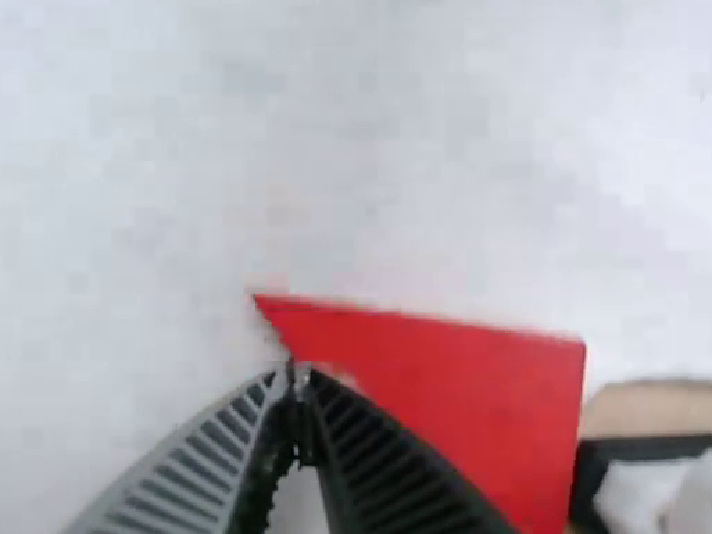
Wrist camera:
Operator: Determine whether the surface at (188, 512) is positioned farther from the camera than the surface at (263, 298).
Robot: No.
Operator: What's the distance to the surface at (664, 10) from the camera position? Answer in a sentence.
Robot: The photo places the surface at (664, 10) at a depth of 13.6cm.
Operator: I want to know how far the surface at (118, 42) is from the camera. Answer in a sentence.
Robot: In camera coordinates, the surface at (118, 42) has a depth of 12.1cm.
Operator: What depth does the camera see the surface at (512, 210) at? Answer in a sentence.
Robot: In this image, the depth of the surface at (512, 210) is roughly 13.3cm.
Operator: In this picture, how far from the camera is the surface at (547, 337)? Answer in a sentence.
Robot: Measured from the camera, the surface at (547, 337) is 13.3cm away.
